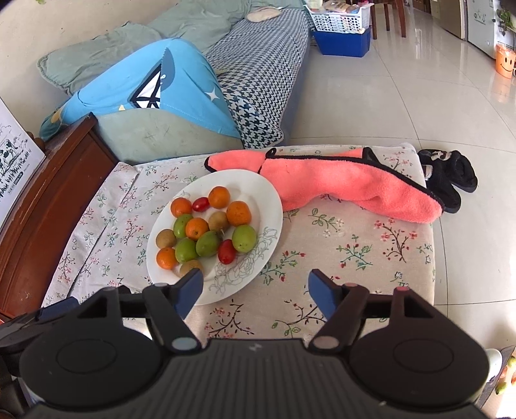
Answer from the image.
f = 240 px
Q: Relative to the pink towel at column 353, row 175, is the white plate at column 248, row 187 on the left or the right in the image?
A: left
Q: Looking from the white plate at column 248, row 187 in the image, is the small red tomato at column 226, row 252 up or down?
A: down
Q: The green fruit at column 244, row 238 stays where it is. Does the pink towel at column 353, row 175 need to move up or down in the image to get there?
A: down
Q: Is the green fruit at column 244, row 238 too wide relative to a 0.04 m gripper opening? Answer yes or no.
A: No
Q: Someone wants to drag the pink towel at column 353, row 175 to the small red tomato at column 226, row 252. Do they drag it right or left in the picture?
A: left
Q: Someone wants to drag the green fruit at column 244, row 238 to the pink towel at column 353, row 175. Do they drag it right or left in the picture?
A: right
